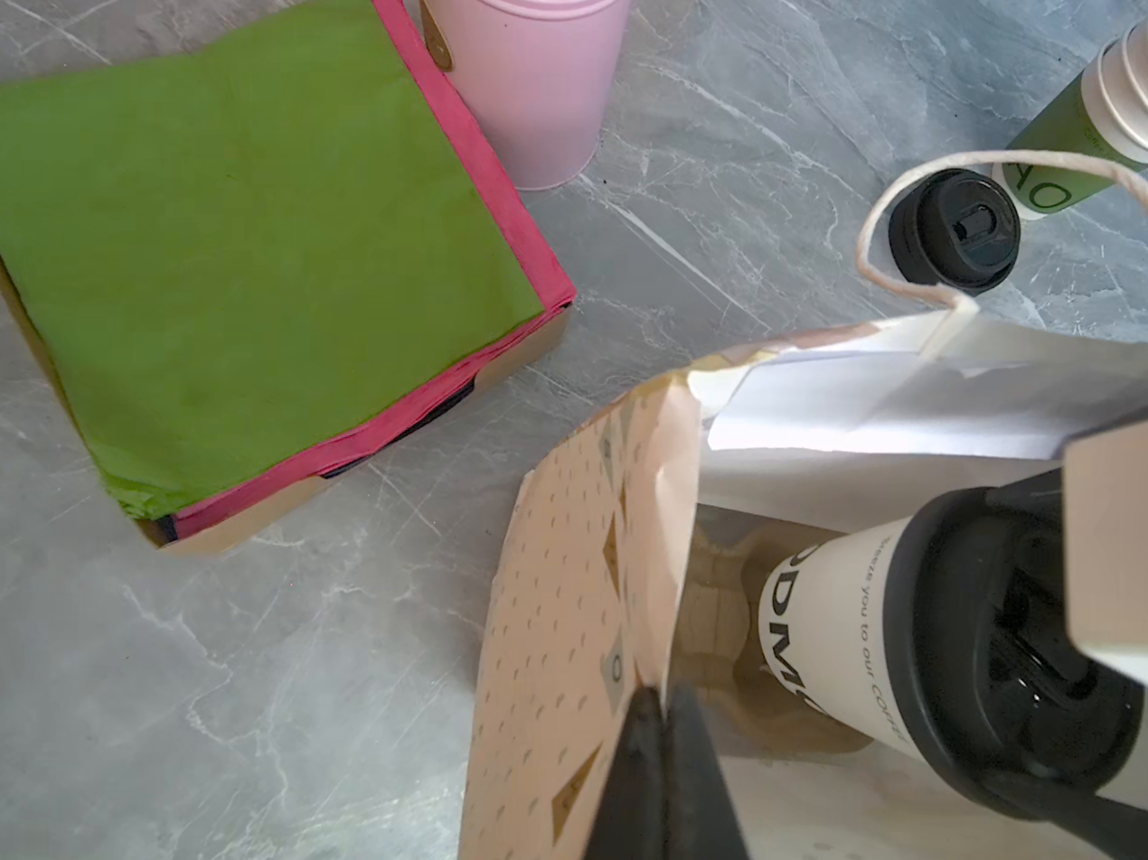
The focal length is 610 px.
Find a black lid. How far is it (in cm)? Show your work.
Pixel: (954, 219)
Endpoints: (891, 217), (1019, 240)
Apparent size = sqrt((1019 - 891)^2 + (240 - 217)^2) = 130 px
Real size: about 9.1 cm
Depth = focal length * real size / apparent size = 610 * 9.1 / 130 = 42.7 cm
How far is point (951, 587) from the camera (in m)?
0.174
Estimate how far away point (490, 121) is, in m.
0.337
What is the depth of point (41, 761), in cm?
26.5
